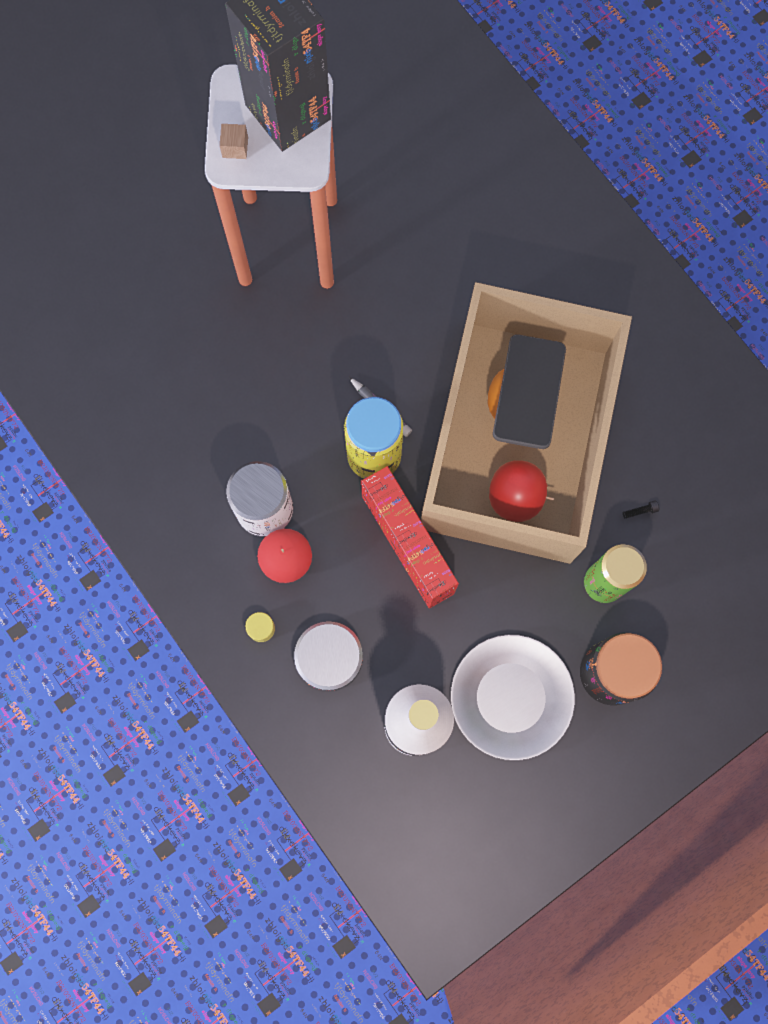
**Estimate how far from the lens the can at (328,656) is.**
1.50m

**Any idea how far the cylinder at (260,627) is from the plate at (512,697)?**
0.33m

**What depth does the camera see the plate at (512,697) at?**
1.52m

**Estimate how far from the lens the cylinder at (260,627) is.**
1.51m

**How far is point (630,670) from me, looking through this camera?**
1.41m

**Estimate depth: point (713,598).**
1.55m

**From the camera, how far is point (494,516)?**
1.57m

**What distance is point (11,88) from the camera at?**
1.70m

